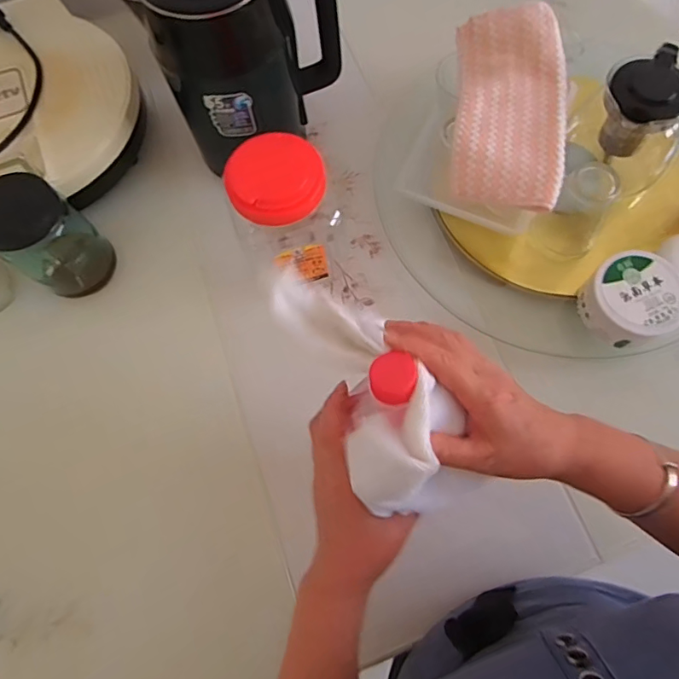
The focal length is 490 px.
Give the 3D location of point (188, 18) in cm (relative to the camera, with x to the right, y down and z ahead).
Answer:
(-14.1, -30.4, 45.5)

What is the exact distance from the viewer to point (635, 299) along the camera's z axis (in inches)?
18.98

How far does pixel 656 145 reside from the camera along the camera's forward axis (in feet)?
1.78

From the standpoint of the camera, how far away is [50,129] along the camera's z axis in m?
0.58

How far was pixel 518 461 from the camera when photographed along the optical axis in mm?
304

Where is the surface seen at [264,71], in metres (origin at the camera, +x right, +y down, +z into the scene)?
(-0.080, -0.293, 0.523)

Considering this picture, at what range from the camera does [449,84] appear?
0.56 metres

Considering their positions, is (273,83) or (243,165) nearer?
(243,165)

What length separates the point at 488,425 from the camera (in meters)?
0.30

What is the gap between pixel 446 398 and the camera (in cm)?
31.4

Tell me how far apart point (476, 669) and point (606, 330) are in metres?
0.35

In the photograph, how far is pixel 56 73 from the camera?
609mm

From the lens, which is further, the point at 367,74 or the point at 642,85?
the point at 367,74

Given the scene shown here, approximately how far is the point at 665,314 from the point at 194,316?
66.9 cm

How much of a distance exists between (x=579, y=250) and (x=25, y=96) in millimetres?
698

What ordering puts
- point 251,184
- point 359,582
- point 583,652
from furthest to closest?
point 251,184, point 359,582, point 583,652

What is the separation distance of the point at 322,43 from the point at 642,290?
0.45 meters

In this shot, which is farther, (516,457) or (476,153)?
(476,153)

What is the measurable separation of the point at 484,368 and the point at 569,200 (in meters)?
0.36

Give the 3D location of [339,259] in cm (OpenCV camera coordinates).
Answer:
(0.2, -10.1, 61.2)

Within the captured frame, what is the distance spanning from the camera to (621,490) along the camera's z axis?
306 mm

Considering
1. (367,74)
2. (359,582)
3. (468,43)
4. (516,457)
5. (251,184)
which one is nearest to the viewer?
(516,457)

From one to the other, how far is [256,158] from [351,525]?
32.5 centimetres
